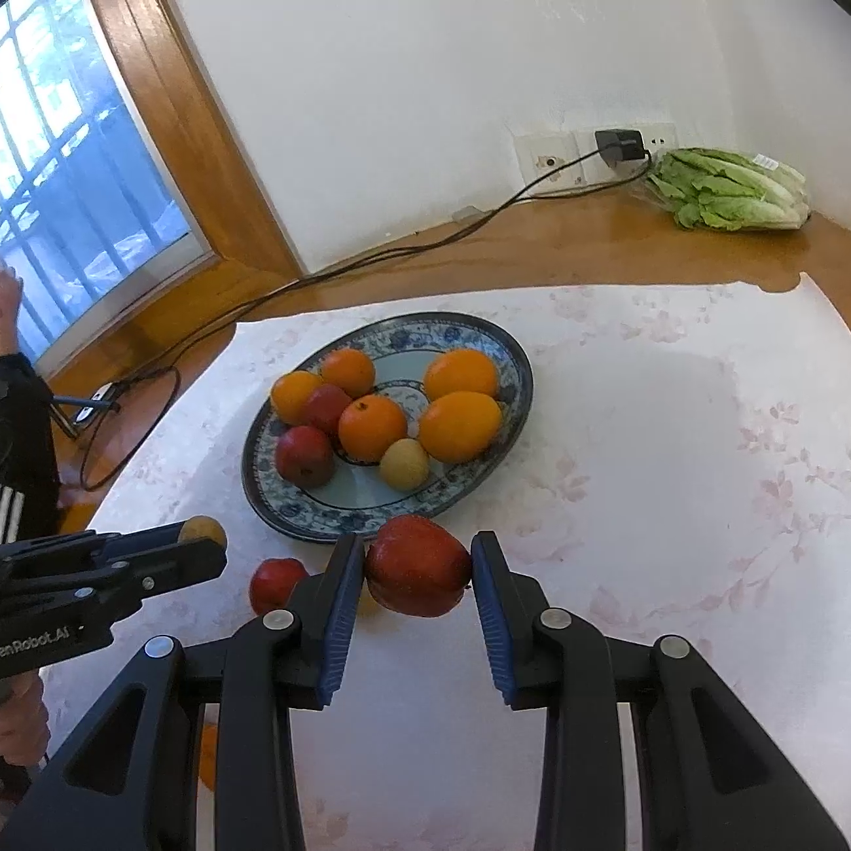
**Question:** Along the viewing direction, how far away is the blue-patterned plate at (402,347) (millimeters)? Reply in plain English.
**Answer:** Seen from the camera, the blue-patterned plate at (402,347) lies at a depth of 277 millimeters.

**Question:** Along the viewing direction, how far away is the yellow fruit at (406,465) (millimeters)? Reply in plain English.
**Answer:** Seen from the camera, the yellow fruit at (406,465) lies at a depth of 182 millimeters.

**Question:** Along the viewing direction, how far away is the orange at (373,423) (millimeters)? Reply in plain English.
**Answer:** Seen from the camera, the orange at (373,423) lies at a depth of 198 millimeters.

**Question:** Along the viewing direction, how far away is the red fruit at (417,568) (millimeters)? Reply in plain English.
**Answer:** Seen from the camera, the red fruit at (417,568) lies at a depth of 110 millimeters.

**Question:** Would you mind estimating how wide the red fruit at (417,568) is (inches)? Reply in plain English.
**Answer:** To grasp the red fruit at (417,568), the gripper must open about 1.2 inches.

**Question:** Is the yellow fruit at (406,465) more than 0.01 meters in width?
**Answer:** yes

